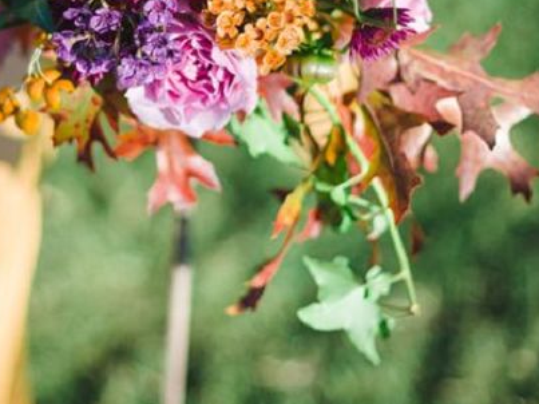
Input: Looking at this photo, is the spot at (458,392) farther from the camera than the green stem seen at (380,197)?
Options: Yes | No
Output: Yes
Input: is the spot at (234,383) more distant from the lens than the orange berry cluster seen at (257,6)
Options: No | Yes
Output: Yes
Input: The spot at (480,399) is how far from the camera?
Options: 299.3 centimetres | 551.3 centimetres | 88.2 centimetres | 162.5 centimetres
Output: 162.5 centimetres
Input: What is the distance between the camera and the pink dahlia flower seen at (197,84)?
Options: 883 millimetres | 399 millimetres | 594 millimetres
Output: 883 millimetres
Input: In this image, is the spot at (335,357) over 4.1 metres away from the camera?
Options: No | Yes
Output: No
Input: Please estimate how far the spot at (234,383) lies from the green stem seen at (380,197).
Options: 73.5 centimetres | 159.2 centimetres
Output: 73.5 centimetres
